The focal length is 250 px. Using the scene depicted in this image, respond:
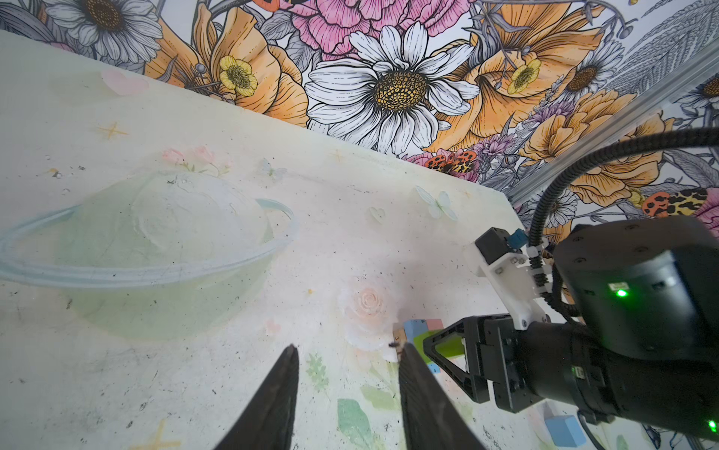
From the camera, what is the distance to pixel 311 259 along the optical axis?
0.347 meters

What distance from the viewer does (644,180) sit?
0.591m

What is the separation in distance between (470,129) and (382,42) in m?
0.299

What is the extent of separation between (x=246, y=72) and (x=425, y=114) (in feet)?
1.147

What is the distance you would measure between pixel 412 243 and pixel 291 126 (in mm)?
304

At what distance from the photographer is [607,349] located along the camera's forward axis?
0.550 feet

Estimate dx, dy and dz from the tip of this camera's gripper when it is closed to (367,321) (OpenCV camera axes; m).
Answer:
(0.023, 0.079, 0.241)

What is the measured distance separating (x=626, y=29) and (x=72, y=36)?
0.904m

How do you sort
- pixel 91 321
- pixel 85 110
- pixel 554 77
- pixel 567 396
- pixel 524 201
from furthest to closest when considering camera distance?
pixel 524 201 → pixel 554 77 → pixel 85 110 → pixel 91 321 → pixel 567 396

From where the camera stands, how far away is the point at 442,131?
57.9 cm

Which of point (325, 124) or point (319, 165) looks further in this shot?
point (325, 124)

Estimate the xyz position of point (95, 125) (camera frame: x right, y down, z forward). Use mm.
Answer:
(-311, -103, 308)

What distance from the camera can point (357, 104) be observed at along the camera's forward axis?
1.615 ft

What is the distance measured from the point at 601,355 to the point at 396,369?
20.4 cm

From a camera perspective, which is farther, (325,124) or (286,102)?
(325,124)

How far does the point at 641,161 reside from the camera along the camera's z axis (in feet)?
1.961

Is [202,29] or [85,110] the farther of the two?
[202,29]

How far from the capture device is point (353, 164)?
0.506 m

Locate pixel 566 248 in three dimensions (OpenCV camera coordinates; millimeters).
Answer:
(149, 21, 174)

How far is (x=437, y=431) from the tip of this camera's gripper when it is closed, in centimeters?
4.1

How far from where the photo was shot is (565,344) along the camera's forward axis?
0.194 metres

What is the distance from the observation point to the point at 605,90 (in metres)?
0.562

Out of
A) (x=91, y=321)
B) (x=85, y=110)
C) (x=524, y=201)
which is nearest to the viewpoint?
(x=91, y=321)

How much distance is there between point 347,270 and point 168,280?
0.209 meters

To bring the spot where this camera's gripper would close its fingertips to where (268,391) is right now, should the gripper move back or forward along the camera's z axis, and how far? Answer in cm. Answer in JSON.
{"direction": "back", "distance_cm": 2.3}

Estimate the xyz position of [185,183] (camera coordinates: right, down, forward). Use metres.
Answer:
(-0.210, -0.039, 0.321)

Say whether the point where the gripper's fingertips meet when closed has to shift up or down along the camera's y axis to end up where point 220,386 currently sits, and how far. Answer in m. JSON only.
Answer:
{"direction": "down", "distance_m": 0.095}
